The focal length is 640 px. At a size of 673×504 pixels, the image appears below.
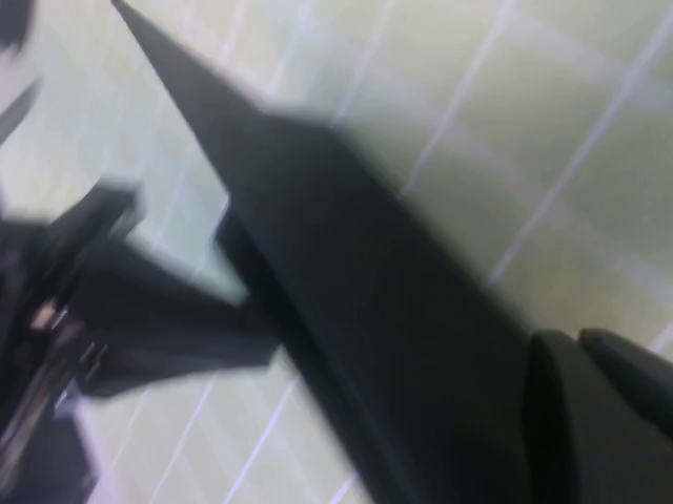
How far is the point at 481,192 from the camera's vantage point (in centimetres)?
20.3

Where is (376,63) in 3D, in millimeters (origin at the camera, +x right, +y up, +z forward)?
(16, 76, 239)

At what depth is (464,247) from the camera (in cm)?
20.7

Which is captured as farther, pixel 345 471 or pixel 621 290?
pixel 345 471

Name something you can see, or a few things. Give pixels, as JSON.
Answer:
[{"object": "black lid", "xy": [367, 273]}]

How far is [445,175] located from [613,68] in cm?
6.1

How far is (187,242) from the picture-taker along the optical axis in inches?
13.32

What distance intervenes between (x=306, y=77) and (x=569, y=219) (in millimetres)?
137

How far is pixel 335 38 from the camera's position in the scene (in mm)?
257

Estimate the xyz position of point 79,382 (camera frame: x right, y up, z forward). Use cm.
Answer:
(-9.1, -4.2, 22.9)

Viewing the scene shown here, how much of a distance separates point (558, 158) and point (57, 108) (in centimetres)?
42.1

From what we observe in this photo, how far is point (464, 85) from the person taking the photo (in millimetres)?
208

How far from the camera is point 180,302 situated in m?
0.24

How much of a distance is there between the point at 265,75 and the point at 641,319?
0.648 feet

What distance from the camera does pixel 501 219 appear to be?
198 mm

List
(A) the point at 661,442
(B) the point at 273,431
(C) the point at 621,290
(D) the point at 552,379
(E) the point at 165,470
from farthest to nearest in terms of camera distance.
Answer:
(E) the point at 165,470, (B) the point at 273,431, (C) the point at 621,290, (D) the point at 552,379, (A) the point at 661,442

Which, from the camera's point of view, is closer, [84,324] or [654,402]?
[654,402]

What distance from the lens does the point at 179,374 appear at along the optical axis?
235 mm
